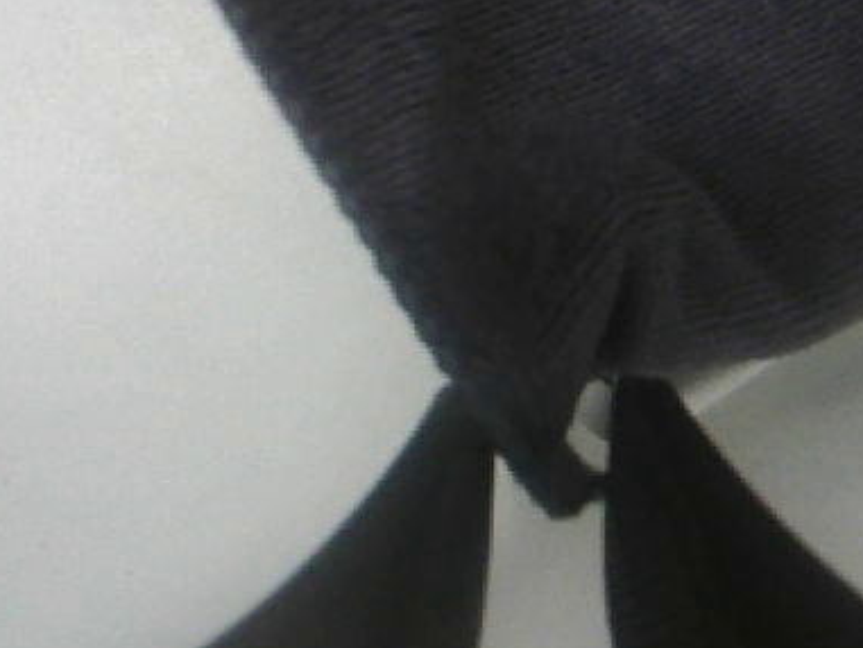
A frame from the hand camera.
- end effector aim correction toward the towel at x=735, y=5 (meters; count right and up as positive): +0.022, +0.043
